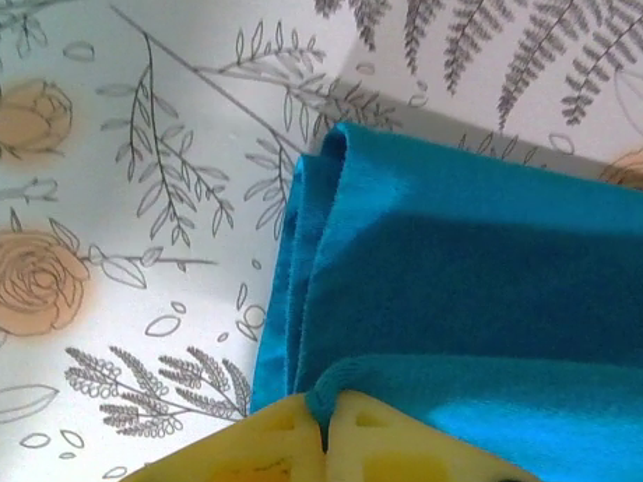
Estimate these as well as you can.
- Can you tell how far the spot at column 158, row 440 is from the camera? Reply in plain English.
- I'd say 14.3 cm.
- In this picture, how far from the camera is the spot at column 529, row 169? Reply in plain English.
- About 13.9 cm.
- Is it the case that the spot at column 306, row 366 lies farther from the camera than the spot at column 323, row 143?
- Nope.
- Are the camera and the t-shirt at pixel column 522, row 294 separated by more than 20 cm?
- Nope.
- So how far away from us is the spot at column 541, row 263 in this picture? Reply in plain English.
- Close to 13.4 cm.
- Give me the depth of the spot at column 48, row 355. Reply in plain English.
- The spot at column 48, row 355 sits about 13.5 cm away.
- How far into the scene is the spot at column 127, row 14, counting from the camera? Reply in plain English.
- Maybe 13.0 cm.
